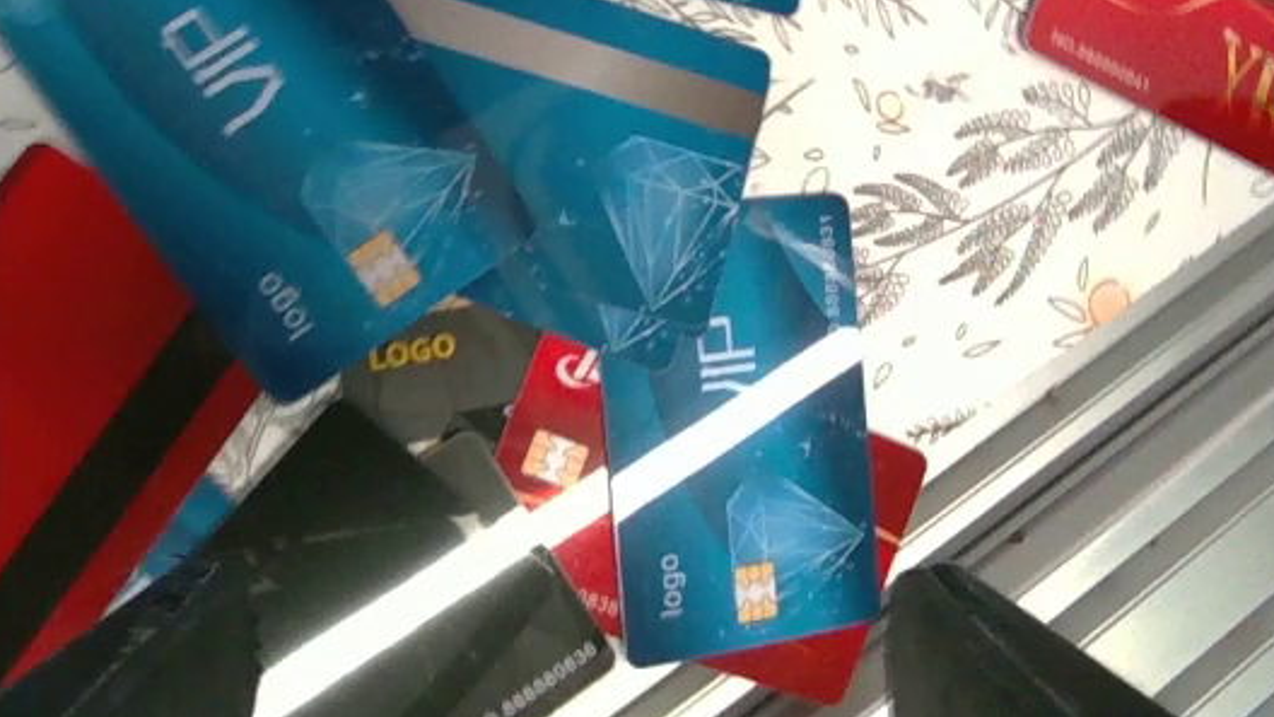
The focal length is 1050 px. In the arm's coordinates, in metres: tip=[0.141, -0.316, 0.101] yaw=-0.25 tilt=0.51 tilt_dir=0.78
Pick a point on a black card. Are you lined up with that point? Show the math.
Black card: at (423, 486)
Spot straight below the gripper: (432, 437)
Gap right in the image ≈ -0.002 m
Gap up in the image ≈ -0.009 m
Image right, in the arm's axes = (cos(yaw), sin(yaw)) = (cos(-0.25), sin(-0.25)) = (0.969, -0.247)
Image up, in the arm's axes = (-sin(yaw), cos(yaw)) = (0.247, 0.969)
Move = gap right × image right + gap up × image up = -0.002 × (0.969, -0.247) + (-0.009) × (0.247, 0.969) = (-0.004, -0.008) m
Goal = tip + move = (0.141, -0.316) + (-0.004, -0.008) = (0.137, -0.324) m
Distance to move = √((-0.004)² + (-0.008)²) = 0.009 m
Lined up (within 0.02 m)? 0.009 < 0.02, so yes
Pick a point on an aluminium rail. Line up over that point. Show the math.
Aluminium rail: at (1219, 389)
Spot straight below the gripper: (432, 437)
Gap right in the image ≈ 0.177 m
Gap up in the image ≈ -0.001 m
Image right, in the arm's axes = (cos(yaw), sin(yaw)) = (cos(-0.25), sin(-0.25)) = (0.969, -0.247)
Image up, in the arm's axes = (-sin(yaw), cos(yaw)) = (0.247, 0.969)
Move = gap right × image right + gap up × image up = 0.177 × (0.969, -0.247) + (-0.001) × (0.247, 0.969) = (0.171, -0.045) m
Goal = tip + move = (0.141, -0.316) + (0.171, -0.045) = (0.312, -0.361) m
Distance to move = √(0.171² + (-0.045)²) = 0.177 m
Already lined up (within 0.02 m)? 0.177 ≥ 0.02, so no
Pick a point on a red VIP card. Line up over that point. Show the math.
Red VIP card: at (1195, 27)
Spot straight below the gripper: (432, 437)
Gap right in the image ≈ 0.169 m
Gap up in the image ≈ 0.078 m
Image right, in the arm's axes = (cos(yaw), sin(yaw)) = (cos(-0.25), sin(-0.25)) = (0.969, -0.247)
Image up, in the arm's axes = (-sin(yaw), cos(yaw)) = (0.247, 0.969)
Move = gap right × image right + gap up × image up = 0.169 × (0.969, -0.247) + 0.078 × (0.247, 0.969) = (0.183, 0.034) m
Goal = tip + move = (0.141, -0.316) + (0.183, 0.034) = (0.324, -0.282) m
Distance to move = √(0.183² + 0.034²) = 0.186 m
Already lined up (within 0.02 m)? 0.186 ≥ 0.02, so no
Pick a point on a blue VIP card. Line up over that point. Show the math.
Blue VIP card: at (230, 124)
Spot straight below the gripper: (432, 437)
Gap right in the image ≈ -0.034 m
Gap up in the image ≈ 0.054 m
Image right, in the arm's axes = (cos(yaw), sin(yaw)) = (cos(-0.25), sin(-0.25)) = (0.969, -0.247)
Image up, in the arm's axes = (-sin(yaw), cos(yaw)) = (0.247, 0.969)
Move = gap right × image right + gap up × image up = -0.034 × (0.969, -0.247) + 0.054 × (0.247, 0.969) = (-0.020, 0.061) m
Goal = tip + move = (0.141, -0.316) + (-0.020, 0.061) = (0.121, -0.255) m
Distance to move = √((-0.020)² + 0.061²) = 0.064 m
Already lined up (within 0.02 m)? 0.064 ≥ 0.02, so no
